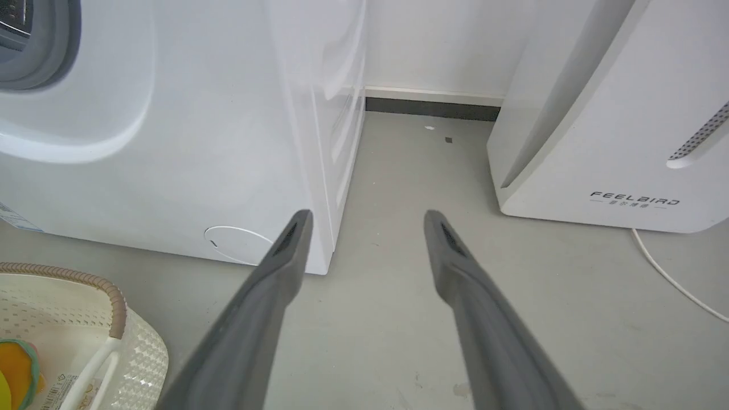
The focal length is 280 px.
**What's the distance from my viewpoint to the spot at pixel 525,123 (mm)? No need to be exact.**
I'd estimate 454 mm.

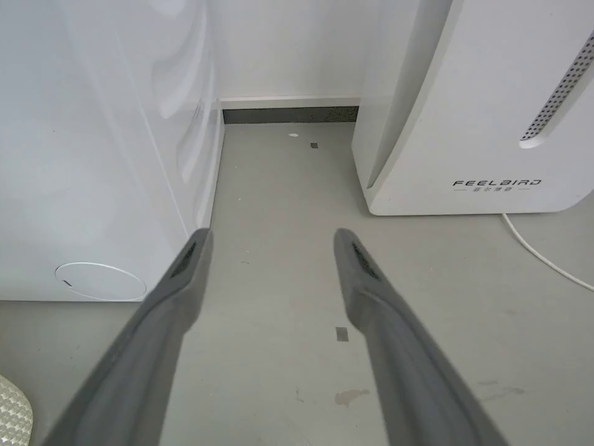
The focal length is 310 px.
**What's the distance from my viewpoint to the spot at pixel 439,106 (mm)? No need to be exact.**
I'd estimate 398 mm.

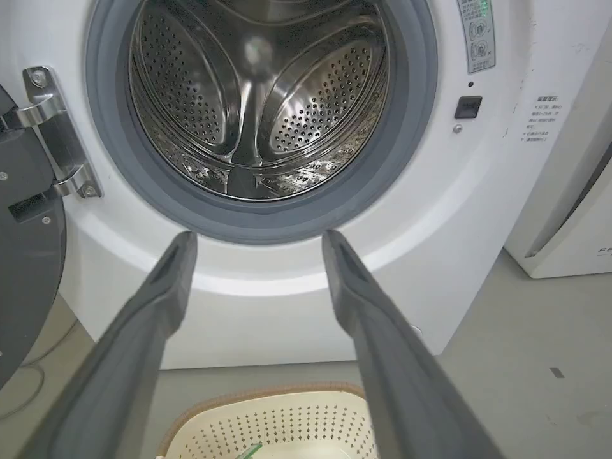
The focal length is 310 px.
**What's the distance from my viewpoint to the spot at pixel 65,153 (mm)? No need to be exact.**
I'd estimate 296 mm.

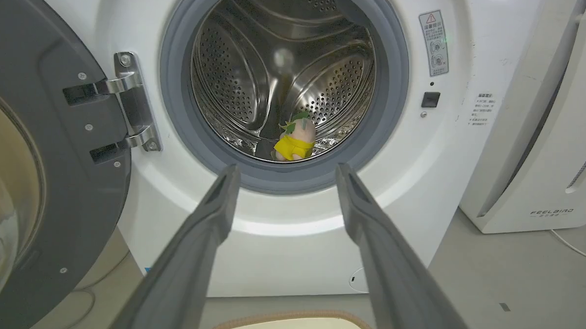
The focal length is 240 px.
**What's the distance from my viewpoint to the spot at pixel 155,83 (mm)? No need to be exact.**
I'd estimate 320 mm.

